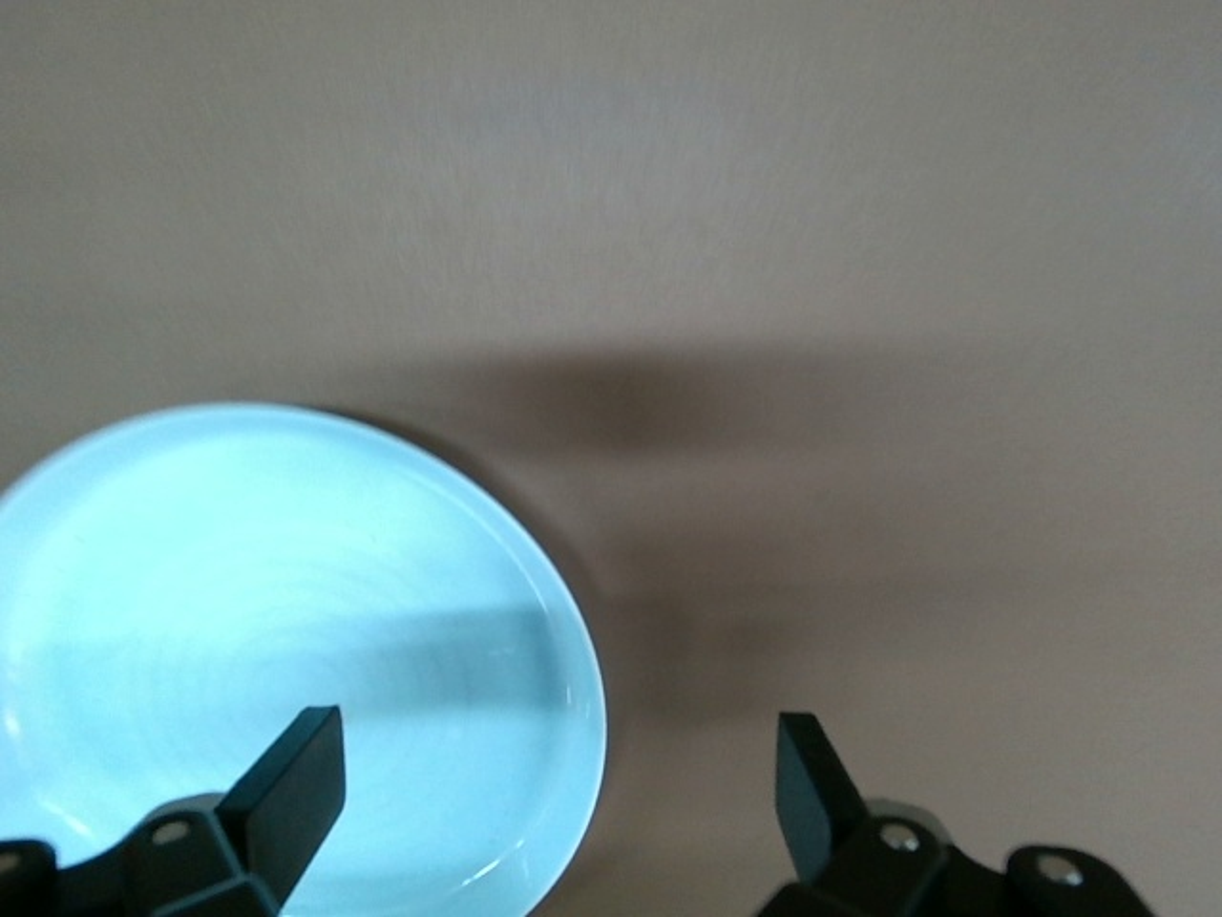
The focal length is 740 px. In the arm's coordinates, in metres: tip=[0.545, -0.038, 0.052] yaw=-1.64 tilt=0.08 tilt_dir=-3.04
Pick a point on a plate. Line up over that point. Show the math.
Plate: at (222, 568)
Spot straight below the gripper: (573, 640)
Offset right in the picture ≈ -0.101 m
Offset up in the picture ≈ 0.022 m
Picture right, in the arm's axes = (cos(yaw), sin(yaw)) = (cos(-1.64), sin(-1.64)) = (-0.069, -0.998)
Picture up, in the arm's axes = (-sin(yaw), cos(yaw)) = (0.998, -0.069)
Move = offset right × picture right + offset up × picture up = -0.101 × (-0.069, -0.998) + 0.022 × (0.998, -0.069) = (0.029, 0.099) m
New position = tip + move = (0.545, -0.038) + (0.029, 0.099) = (0.574, 0.061) m
Length of the move = √(0.029² + 0.099²) = 0.103 m
Lined up to begin with (within 0.02 m)? 0.103 ≥ 0.02, so no
